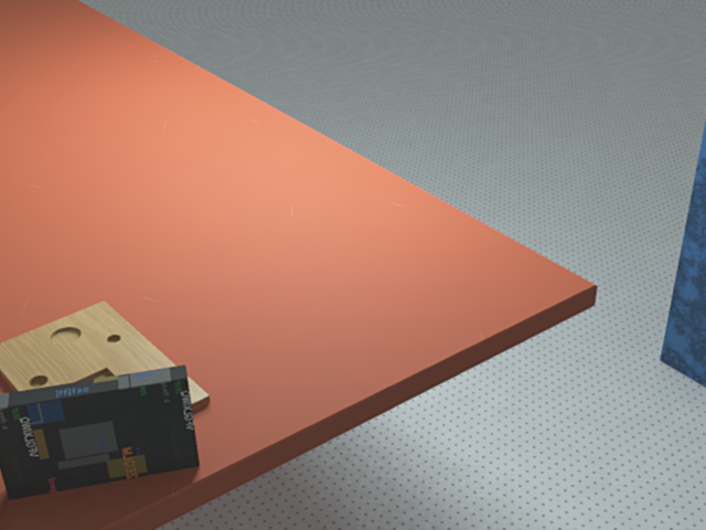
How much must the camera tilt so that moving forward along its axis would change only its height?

58 degrees

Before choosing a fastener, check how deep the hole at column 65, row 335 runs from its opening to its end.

0.4 centimetres

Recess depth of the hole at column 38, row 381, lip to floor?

0.7 centimetres

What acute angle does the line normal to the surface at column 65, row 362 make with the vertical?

0 degrees

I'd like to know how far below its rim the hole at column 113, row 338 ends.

0.5 centimetres

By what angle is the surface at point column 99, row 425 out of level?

90 degrees

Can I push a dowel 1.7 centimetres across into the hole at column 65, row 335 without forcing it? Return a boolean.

true

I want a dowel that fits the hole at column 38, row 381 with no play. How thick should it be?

1.8 centimetres

